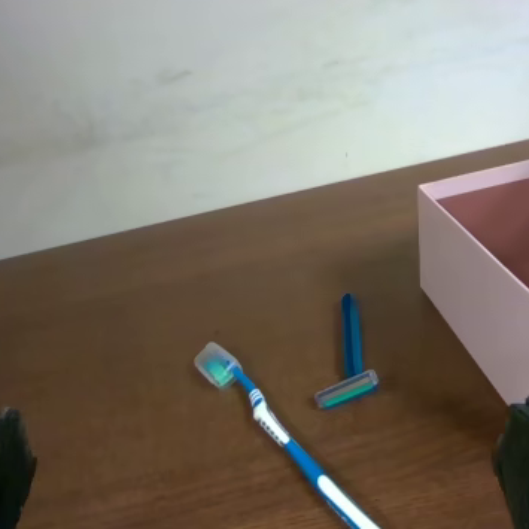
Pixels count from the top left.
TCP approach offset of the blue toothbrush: 21 cm
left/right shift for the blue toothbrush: 4 cm to the left
